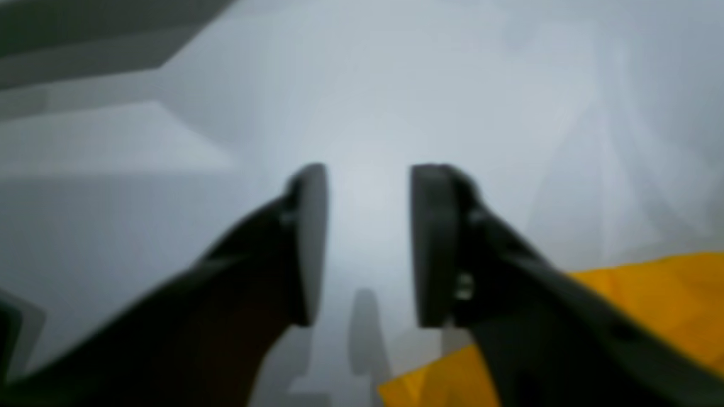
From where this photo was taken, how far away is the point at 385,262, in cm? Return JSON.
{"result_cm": 24.7}
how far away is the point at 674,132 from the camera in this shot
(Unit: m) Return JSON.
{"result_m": 0.205}
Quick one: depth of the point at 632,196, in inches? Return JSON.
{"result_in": 8.2}
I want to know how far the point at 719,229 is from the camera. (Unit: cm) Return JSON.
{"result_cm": 19.2}
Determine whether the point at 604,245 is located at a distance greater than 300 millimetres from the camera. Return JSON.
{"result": false}
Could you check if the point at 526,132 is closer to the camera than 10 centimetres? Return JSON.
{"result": false}
